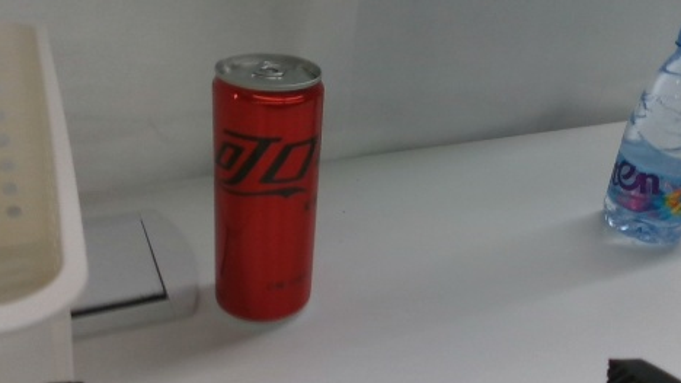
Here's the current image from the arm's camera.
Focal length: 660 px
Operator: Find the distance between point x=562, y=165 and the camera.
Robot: 0.512m
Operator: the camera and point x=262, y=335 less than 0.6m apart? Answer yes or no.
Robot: Yes
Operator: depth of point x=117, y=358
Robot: 0.344m
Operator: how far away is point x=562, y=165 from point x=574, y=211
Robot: 0.058m
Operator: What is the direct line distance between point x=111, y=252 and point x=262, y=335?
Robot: 0.114m
